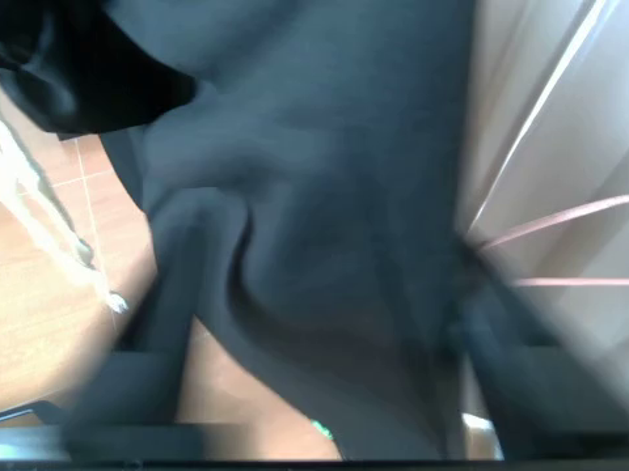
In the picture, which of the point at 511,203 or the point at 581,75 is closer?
the point at 581,75

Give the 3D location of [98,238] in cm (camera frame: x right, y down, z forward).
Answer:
(-74.9, 1.1, 142.6)

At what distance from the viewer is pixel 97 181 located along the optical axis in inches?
62.97

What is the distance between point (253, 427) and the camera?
3.624 ft

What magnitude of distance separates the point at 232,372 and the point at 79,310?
521 mm

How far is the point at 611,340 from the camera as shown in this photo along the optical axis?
75.0cm

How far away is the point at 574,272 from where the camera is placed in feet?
2.266

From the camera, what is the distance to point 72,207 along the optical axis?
1496 mm

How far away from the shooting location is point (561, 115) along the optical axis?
2.077ft

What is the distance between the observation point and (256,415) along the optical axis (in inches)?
44.18

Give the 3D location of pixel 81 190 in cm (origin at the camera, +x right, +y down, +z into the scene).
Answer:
(-88.9, -17.3, 156.1)

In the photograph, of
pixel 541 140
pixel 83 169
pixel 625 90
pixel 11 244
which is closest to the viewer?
pixel 625 90

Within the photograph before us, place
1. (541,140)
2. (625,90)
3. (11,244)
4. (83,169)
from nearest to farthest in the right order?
(625,90) < (541,140) < (11,244) < (83,169)

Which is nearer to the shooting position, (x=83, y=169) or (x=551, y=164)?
(x=551, y=164)

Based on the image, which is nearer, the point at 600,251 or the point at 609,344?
the point at 600,251

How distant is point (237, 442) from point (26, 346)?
68.1 centimetres

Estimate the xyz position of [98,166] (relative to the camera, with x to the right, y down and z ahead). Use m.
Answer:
(-0.865, -0.276, 1.645)

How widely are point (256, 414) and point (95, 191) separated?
103.7 cm

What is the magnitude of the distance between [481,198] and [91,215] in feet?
4.288

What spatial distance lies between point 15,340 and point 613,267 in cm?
143.9

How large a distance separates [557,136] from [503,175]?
0.126 m

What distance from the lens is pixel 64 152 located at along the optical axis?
1681mm

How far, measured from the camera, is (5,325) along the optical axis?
1.199 meters
